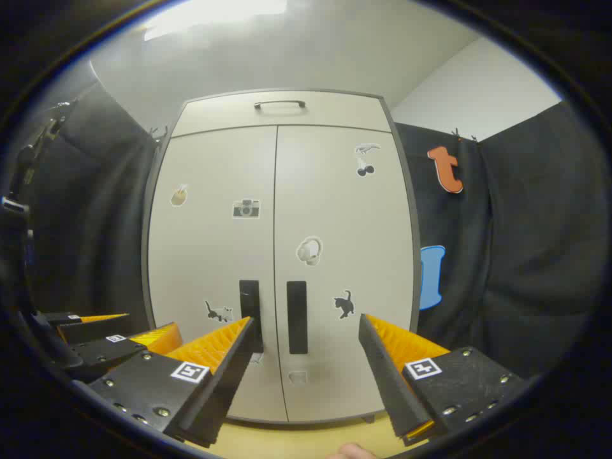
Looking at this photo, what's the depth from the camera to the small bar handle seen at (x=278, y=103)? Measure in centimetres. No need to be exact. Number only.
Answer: 36
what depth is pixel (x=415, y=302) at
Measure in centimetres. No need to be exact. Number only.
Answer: 30
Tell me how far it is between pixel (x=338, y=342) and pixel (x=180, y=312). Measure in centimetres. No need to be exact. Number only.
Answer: 27
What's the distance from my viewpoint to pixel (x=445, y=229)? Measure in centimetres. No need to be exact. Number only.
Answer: 59
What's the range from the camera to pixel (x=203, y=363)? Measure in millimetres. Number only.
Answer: 78
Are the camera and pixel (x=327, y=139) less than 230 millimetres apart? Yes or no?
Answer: No
